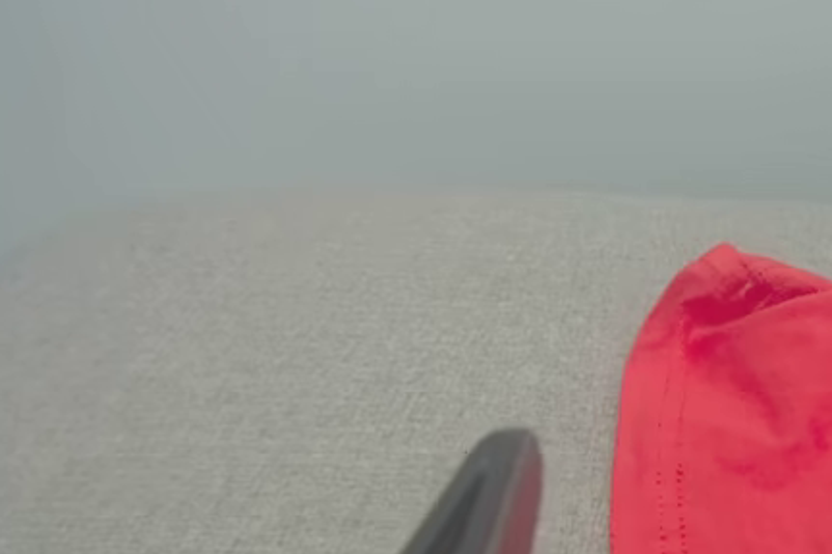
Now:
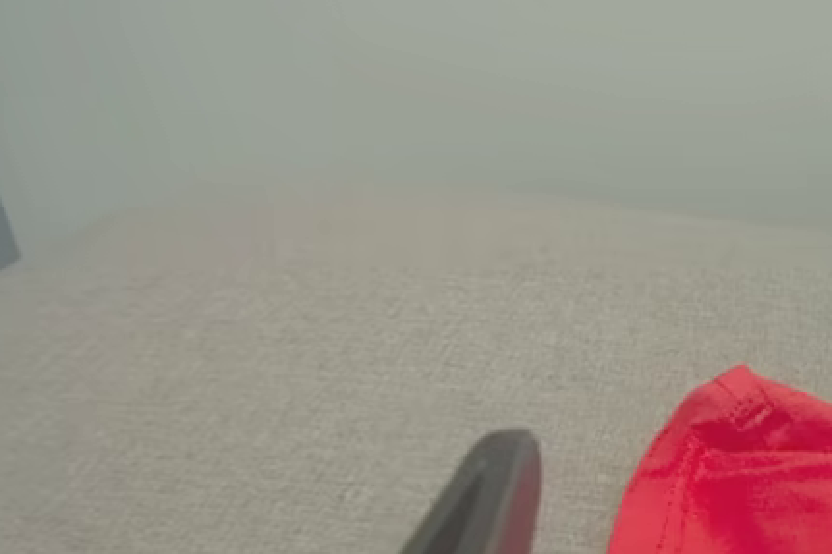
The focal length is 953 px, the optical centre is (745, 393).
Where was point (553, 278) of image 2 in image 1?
[531, 295]
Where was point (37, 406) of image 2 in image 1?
out of view
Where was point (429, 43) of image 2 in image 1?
[384, 14]
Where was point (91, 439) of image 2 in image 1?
out of view
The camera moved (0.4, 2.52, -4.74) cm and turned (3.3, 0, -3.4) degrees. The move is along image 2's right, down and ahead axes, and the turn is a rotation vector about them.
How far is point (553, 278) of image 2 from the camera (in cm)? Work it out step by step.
In image 1: (531, 295)
Lens distortion: small
Corrected for the turn = (531, 295) rotated by (-3.3, 0, 3.4) degrees = (537, 338)
Shift in y = 338 - 278 = 60 px
Pixels from centre = 338 - 393 = -55 px
Depth = (focal length * move down - pixels from centre * move ahead) / shift = (953 * 2.52 - (-55) * (-4.74)) / 60 = (2401.56 - 260.7) / 60 = 2140.86 / 60 = 35.7 cm
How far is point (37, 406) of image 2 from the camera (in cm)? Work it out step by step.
In image 1: out of view, so can't triangulate
Depth: about 27.3 cm
